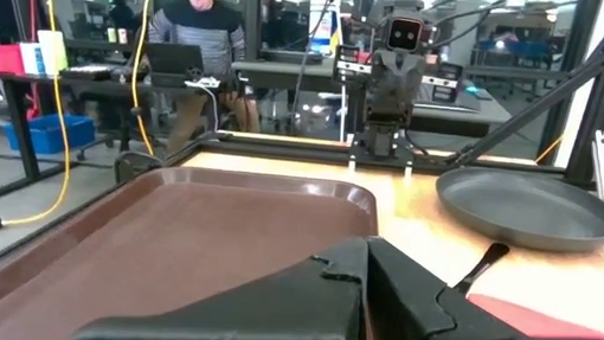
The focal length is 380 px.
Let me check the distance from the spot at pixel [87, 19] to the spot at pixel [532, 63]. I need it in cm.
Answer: Approximately 433.4 cm.
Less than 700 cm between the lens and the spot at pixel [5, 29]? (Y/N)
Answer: Y.
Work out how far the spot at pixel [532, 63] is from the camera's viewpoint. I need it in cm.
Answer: Approximately 367.7 cm.
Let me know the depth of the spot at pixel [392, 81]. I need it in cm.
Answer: Approximately 54.8 cm.
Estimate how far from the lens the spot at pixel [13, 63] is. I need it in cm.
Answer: Approximately 235.5 cm.
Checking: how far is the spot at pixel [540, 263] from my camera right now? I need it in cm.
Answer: Approximately 44.5 cm.
